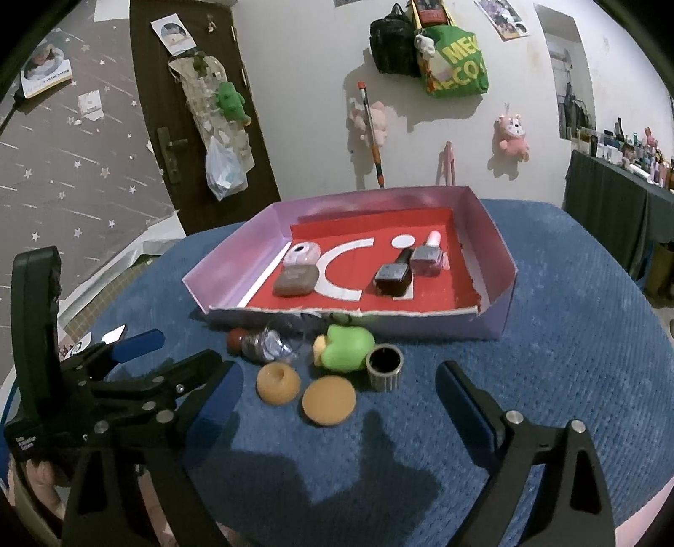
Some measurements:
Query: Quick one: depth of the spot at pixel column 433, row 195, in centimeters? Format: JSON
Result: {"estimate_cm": 33.1}
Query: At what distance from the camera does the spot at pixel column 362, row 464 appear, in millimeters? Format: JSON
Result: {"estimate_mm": 139}
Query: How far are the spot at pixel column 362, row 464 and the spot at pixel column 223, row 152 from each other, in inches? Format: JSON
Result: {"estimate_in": 48.6}
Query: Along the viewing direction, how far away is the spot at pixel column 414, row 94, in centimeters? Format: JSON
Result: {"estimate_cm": 98.6}
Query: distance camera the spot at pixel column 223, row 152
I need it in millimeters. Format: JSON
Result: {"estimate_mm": 964}
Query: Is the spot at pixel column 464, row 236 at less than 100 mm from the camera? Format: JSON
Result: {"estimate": false}
